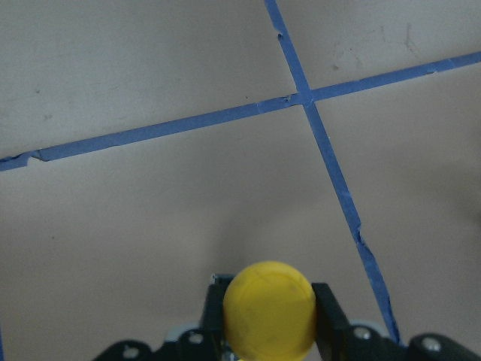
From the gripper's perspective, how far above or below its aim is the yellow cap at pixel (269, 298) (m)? up: 0.014
